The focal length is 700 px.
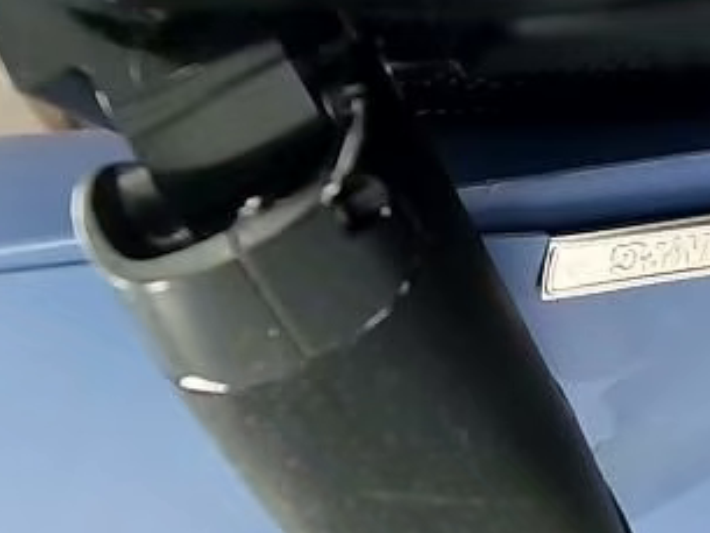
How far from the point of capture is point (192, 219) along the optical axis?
65mm

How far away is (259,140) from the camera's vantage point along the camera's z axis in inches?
2.42

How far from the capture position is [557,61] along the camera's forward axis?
0.214ft

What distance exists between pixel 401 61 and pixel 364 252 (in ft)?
0.07

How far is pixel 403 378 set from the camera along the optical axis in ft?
0.21

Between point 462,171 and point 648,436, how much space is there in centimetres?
5.4

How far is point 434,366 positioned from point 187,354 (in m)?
0.02

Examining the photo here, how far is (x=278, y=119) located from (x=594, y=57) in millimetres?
30

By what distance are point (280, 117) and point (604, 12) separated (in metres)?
0.03

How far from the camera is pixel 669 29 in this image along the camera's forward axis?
5.7cm

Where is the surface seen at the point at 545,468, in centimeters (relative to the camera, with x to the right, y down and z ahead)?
(1.9, 2.0, 6.6)

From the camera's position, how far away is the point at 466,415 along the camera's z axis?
0.212 feet

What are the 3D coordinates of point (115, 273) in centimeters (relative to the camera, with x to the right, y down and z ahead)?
(-1.9, 0.1, 6.2)

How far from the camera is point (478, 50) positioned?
6.3cm

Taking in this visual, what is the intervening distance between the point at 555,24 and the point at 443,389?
0.03 m

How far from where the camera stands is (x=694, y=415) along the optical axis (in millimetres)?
103

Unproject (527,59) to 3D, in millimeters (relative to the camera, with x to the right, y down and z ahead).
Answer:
(16, -20, 64)

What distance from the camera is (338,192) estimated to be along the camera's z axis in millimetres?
57
